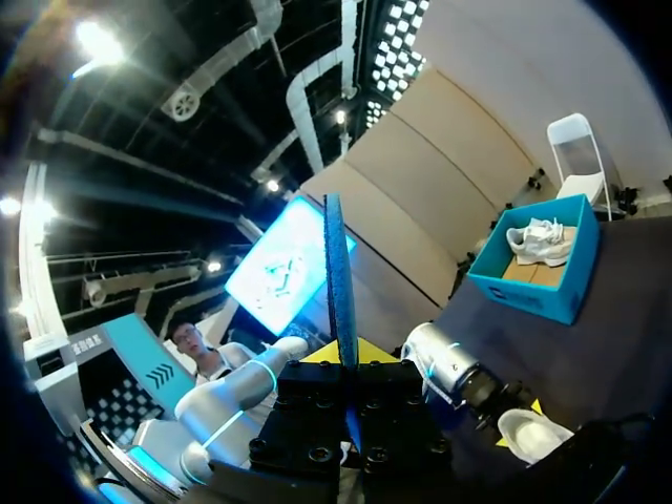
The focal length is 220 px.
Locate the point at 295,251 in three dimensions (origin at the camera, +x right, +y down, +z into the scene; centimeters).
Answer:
(-45.2, -5.5, 176.8)

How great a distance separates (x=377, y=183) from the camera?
224.5 centimetres

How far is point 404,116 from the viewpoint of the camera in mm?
2061

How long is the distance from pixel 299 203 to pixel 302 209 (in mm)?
62

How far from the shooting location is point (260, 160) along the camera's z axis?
5036 mm

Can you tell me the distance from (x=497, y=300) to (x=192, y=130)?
495.9 cm

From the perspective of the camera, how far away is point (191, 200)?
4077mm

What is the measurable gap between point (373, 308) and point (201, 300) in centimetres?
577.1

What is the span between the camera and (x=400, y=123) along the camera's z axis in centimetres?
208.3

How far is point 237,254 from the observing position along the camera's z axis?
19.350 ft

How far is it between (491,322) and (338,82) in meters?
5.97

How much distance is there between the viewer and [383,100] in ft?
15.78

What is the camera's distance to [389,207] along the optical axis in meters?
2.18

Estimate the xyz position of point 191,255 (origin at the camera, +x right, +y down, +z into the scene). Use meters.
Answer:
(-4.308, -0.070, 4.862)

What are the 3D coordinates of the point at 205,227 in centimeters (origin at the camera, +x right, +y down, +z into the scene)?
(-382.2, -81.2, 486.4)

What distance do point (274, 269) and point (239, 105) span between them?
390.1 centimetres

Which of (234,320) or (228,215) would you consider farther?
(228,215)

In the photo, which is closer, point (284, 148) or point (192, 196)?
point (192, 196)

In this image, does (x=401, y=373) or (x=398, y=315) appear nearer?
(x=401, y=373)

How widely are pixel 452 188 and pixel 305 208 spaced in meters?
1.59

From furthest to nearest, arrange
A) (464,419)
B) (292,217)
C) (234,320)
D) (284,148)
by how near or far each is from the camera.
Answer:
(284,148)
(234,320)
(292,217)
(464,419)

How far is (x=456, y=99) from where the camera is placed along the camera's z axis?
183.3 cm

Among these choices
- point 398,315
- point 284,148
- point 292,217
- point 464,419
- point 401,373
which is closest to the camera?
point 401,373
